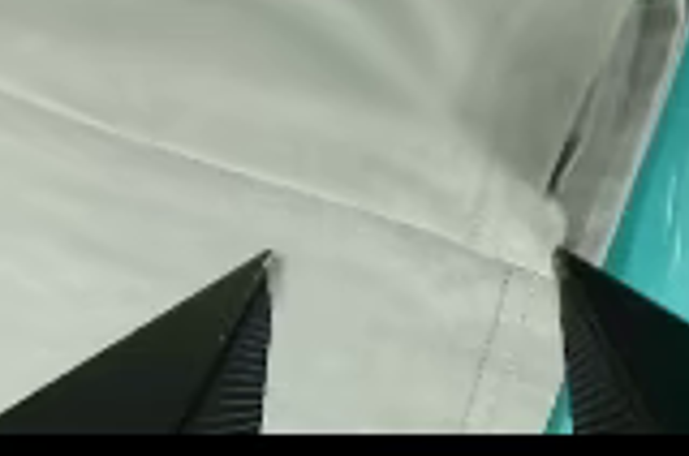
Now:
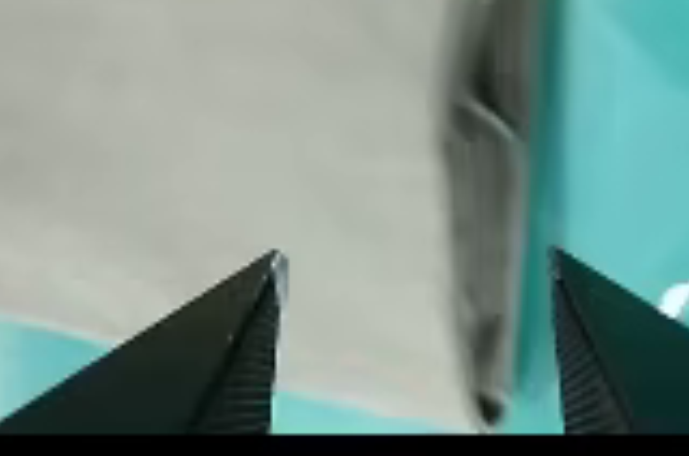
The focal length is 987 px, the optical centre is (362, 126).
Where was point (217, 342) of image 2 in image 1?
on the gripper
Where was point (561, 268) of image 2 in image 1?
on the gripper
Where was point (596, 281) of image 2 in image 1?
on the gripper
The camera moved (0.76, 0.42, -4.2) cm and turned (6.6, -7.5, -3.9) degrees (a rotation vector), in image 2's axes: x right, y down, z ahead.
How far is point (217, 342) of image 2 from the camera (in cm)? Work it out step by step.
In image 1: it moves with the camera, so can't triangulate
Depth ≈ 13.0 cm
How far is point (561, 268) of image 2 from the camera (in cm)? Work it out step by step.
In image 1: it moves with the camera, so can't triangulate
Depth ≈ 15.7 cm
